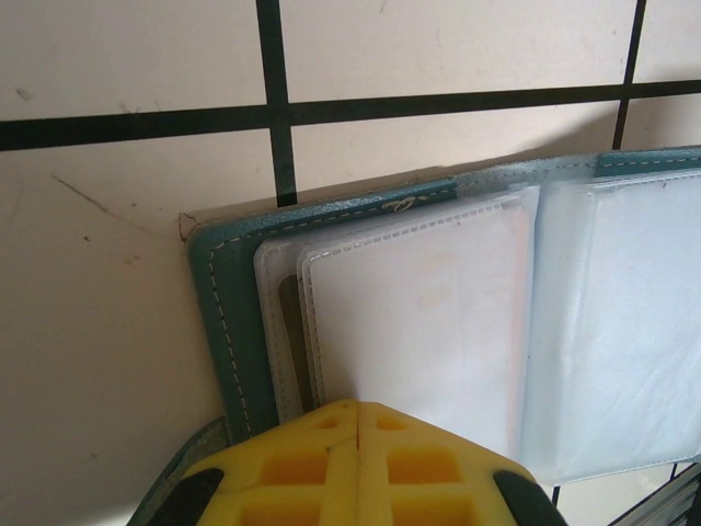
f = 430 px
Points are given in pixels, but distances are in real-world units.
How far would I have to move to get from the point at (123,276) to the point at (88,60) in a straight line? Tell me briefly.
Looks like 0.033 meters.
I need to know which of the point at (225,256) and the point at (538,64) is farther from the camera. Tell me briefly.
My answer is the point at (538,64).
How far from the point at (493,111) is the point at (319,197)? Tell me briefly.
Around 0.046 meters, point to point.
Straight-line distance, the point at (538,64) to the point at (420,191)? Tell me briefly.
About 0.044 meters.
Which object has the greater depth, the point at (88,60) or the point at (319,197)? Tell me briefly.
I'd go with the point at (319,197).
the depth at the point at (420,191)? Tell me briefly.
I'd estimate 0.092 meters.
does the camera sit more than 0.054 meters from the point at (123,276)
yes
